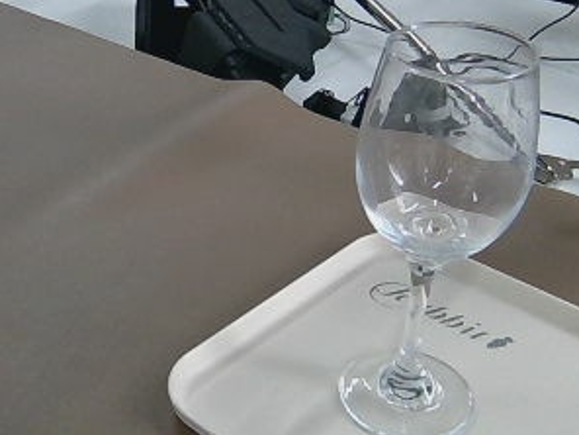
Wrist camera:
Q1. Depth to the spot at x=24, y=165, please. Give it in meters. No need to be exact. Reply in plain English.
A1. The camera sees the spot at x=24, y=165 at a depth of 0.68 meters.

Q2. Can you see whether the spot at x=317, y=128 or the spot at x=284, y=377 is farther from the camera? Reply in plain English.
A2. Of the two, the spot at x=317, y=128 and the spot at x=284, y=377, the farther is the spot at x=317, y=128.

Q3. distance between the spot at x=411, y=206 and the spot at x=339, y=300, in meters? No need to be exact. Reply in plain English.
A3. The 3D distance between the spot at x=411, y=206 and the spot at x=339, y=300 comes to 0.18 meters.

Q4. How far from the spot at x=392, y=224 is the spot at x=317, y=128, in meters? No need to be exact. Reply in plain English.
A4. Measured point to point, the spot at x=317, y=128 and the spot at x=392, y=224 are 0.36 meters apart.

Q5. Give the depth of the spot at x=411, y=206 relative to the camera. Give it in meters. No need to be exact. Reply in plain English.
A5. From the lens, the spot at x=411, y=206 is about 0.39 meters away.

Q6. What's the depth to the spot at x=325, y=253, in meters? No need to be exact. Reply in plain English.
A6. The distance between the camera and the spot at x=325, y=253 comes out to 0.60 meters.

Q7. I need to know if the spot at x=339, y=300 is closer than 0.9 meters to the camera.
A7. Yes

